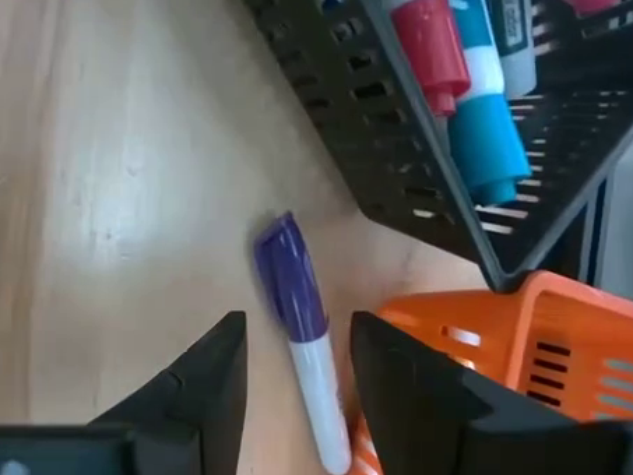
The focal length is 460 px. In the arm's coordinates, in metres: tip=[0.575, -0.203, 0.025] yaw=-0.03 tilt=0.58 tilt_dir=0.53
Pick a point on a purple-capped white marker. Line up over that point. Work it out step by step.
Purple-capped white marker: at (305, 341)
Where the gripper would land: (245, 304)
Error right in the picture ≈ 0.015 m
Error up in the picture ≈ -0.011 m
Picture right, in the arm's axes = (cos(yaw), sin(yaw)) = (cos(-0.03), sin(-0.03)) = (1.000, -0.030)
Picture up, in the arm's axes = (-sin(yaw), cos(yaw)) = (0.030, 1.000)
Move = error right · picture right + error up · picture up = 0.015 · (1.000, -0.030) + (-0.011) · (0.030, 1.000) = (0.015, -0.011) m
Goal = tip + move = (0.575, -0.203) + (0.015, -0.011) = (0.590, -0.214) m
Length of the move = √(0.015² + (-0.011)²) = 0.019 m
Lined up before moving (within 0.02 m)? 0.019 < 0.02, so yes
